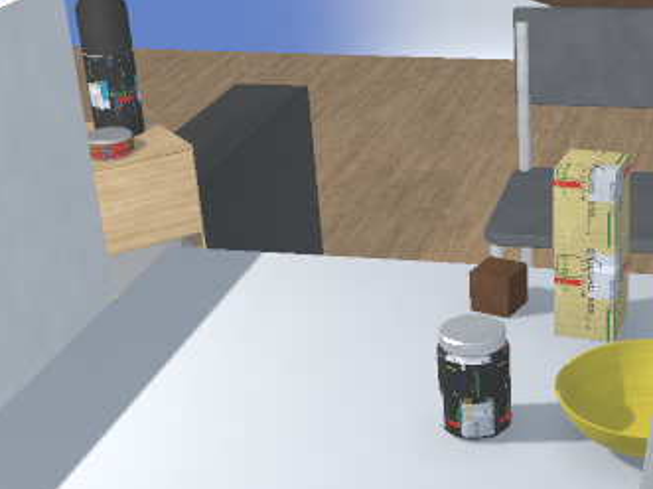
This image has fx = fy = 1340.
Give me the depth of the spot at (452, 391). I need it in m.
1.27
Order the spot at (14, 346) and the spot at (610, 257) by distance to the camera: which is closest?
spot at (610, 257)
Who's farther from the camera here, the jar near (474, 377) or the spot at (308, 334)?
spot at (308, 334)
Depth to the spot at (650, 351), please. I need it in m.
1.33
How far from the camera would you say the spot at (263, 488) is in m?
1.25
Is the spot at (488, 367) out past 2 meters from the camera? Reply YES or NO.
NO
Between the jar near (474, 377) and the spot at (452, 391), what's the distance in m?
0.03
